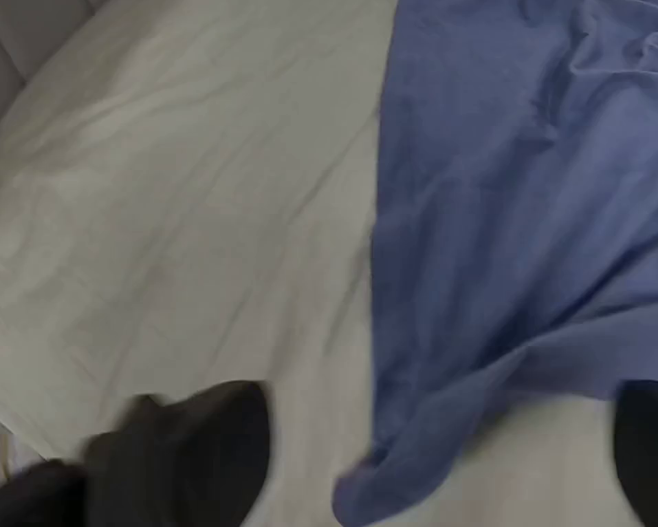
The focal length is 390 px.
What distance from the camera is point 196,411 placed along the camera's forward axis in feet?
0.286

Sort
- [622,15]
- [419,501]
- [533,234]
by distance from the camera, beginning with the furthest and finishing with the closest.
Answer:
[622,15] > [533,234] > [419,501]

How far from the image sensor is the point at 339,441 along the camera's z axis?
0.524ft

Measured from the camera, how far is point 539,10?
0.829 feet

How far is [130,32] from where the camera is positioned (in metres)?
0.385

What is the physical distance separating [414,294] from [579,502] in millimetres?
123

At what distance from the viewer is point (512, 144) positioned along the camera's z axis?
0.205m

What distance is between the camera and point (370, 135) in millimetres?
231

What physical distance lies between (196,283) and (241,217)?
0.044 m

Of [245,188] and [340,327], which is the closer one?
[340,327]

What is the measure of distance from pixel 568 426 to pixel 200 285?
193 millimetres

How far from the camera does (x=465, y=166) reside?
20.6 cm

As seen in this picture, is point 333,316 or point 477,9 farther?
point 477,9

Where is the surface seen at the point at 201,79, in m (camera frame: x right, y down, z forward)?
(-0.114, -0.146, 0.297)

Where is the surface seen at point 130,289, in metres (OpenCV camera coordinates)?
(-0.118, 0.018, 0.217)

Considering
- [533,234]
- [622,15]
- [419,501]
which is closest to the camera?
[419,501]

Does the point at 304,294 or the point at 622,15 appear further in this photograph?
the point at 622,15

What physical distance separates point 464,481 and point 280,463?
0.078m

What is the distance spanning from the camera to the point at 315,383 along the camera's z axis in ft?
0.569

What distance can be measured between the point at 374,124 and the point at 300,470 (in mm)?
197

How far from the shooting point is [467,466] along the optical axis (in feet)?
0.472

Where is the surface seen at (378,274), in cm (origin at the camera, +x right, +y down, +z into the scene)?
(2.4, 0.5, 18.9)

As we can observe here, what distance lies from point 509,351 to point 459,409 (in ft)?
0.113
